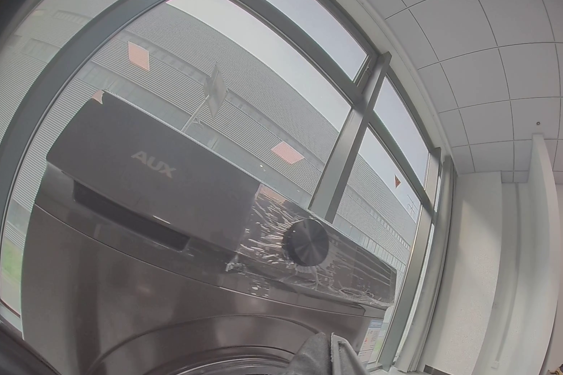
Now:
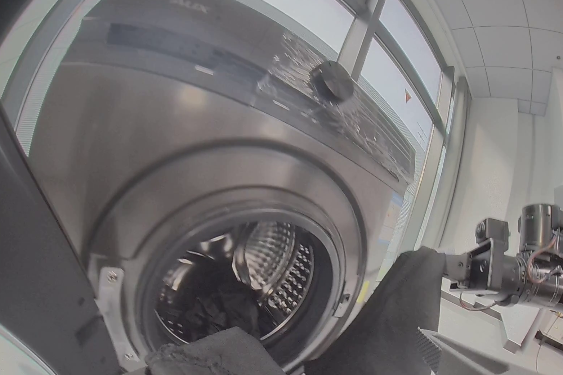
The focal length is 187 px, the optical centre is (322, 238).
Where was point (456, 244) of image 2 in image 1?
[448, 321]
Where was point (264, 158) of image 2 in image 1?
[234, 326]
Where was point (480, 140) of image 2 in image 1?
[467, 215]
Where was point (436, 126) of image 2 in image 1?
[424, 206]
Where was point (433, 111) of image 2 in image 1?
[421, 193]
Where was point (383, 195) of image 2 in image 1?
[361, 325]
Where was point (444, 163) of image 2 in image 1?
[432, 241]
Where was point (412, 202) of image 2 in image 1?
[403, 282]
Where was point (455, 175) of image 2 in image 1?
[444, 252]
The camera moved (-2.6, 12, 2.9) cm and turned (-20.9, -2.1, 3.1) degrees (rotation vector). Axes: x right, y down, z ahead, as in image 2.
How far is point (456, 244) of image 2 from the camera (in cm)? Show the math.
Same point in image 1: (448, 321)
Lens distortion: too large to triangulate
Depth by eye ≈ 198.2 cm
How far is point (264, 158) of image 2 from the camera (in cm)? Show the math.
Same point in image 1: (234, 326)
Lens distortion: too large to triangulate
Depth by eye ≈ 19.1 cm
